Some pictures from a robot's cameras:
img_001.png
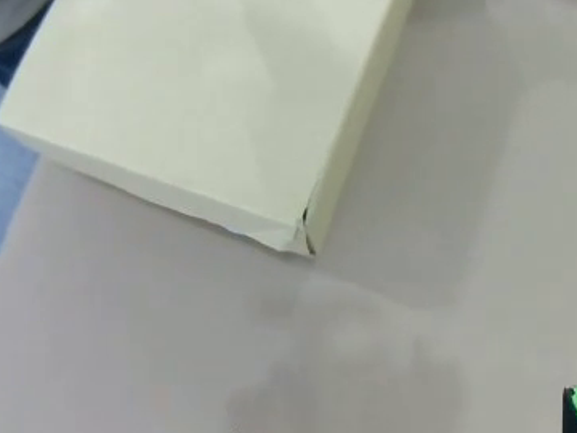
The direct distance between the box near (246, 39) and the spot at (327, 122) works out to 7.3 cm.
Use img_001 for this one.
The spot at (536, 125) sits 42.6 cm from the camera.
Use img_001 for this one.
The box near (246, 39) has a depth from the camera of 33.3 cm.
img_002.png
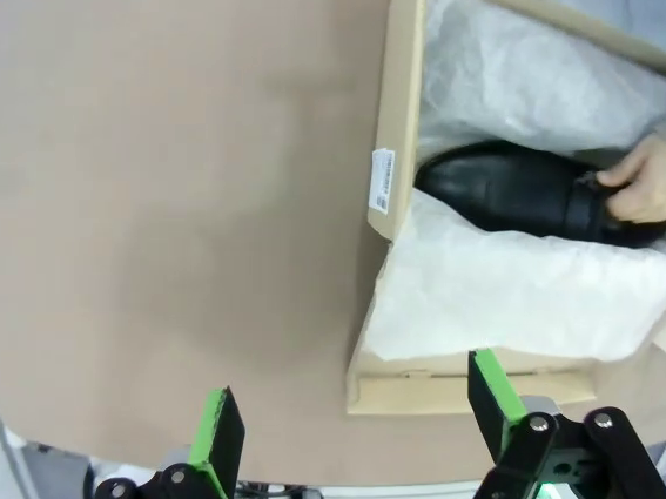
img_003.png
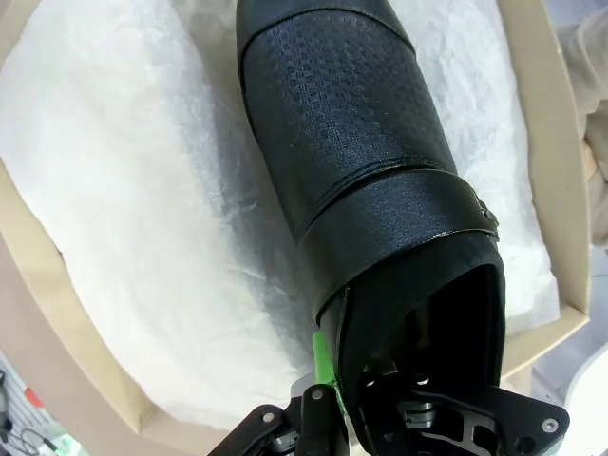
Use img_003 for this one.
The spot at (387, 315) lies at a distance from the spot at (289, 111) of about 7.2 cm.
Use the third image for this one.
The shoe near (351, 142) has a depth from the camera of 10.0 cm.
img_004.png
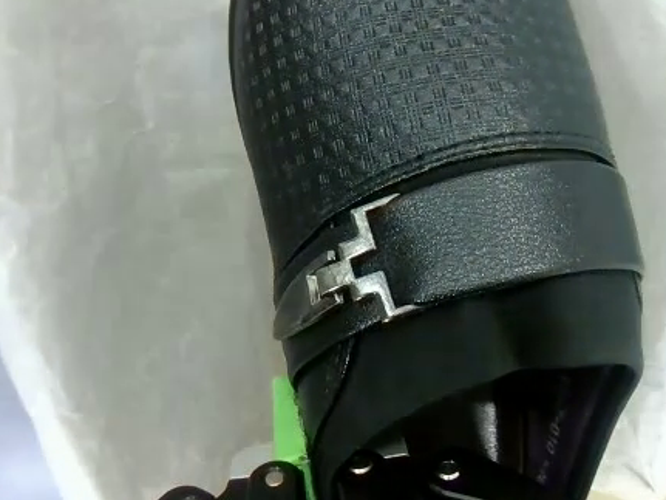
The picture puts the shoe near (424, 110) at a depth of 10.6 cm.
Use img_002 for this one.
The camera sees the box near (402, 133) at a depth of 29.1 cm.
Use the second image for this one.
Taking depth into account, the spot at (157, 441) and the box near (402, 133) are 44.6 cm apart.
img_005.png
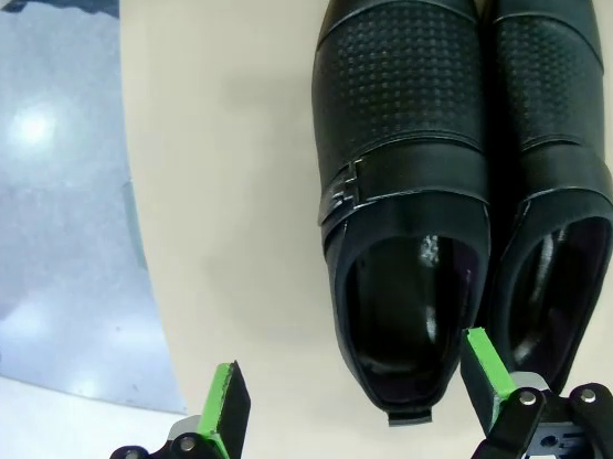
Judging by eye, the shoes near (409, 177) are 15.4 cm from the camera.
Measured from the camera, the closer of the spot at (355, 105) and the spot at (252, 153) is the spot at (355, 105).
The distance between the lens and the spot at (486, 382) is 10.1 cm.
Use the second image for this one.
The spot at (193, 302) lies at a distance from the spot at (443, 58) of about 33.3 cm.
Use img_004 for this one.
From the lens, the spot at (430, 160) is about 10.5 cm away.
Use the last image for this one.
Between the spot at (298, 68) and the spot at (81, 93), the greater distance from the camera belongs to the spot at (81, 93).
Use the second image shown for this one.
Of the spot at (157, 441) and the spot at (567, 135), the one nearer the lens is the spot at (567, 135).
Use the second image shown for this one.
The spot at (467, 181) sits 34.5 cm from the camera.
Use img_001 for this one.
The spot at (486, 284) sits 40.5 cm from the camera.
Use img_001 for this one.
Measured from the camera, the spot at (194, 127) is 32.5 cm away.
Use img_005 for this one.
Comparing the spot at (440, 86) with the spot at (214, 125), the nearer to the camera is the spot at (440, 86).
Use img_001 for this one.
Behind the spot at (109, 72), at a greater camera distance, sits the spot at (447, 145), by 9.2 cm.
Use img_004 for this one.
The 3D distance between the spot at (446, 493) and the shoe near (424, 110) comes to 7.3 cm.
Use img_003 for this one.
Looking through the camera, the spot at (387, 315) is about 8.9 cm away.
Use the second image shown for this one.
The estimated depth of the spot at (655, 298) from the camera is 35.9 cm.
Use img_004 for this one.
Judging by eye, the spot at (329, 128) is 11.2 cm from the camera.
